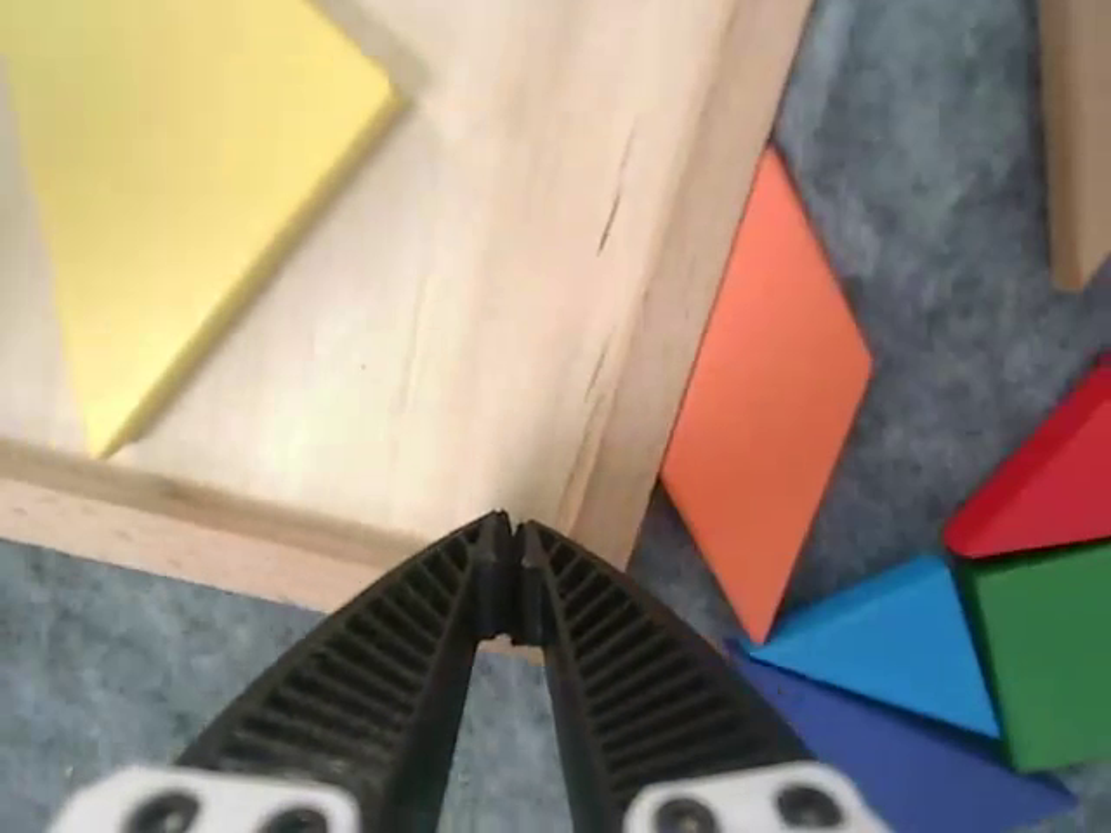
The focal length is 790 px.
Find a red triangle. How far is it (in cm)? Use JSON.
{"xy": [1047, 498], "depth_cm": 12.3}
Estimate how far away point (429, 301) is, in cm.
12.0
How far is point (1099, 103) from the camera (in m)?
0.107
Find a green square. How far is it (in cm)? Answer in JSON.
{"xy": [1044, 606], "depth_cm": 12.6}
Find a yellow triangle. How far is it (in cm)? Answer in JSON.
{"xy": [191, 125], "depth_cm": 11.0}
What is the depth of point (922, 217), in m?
0.118
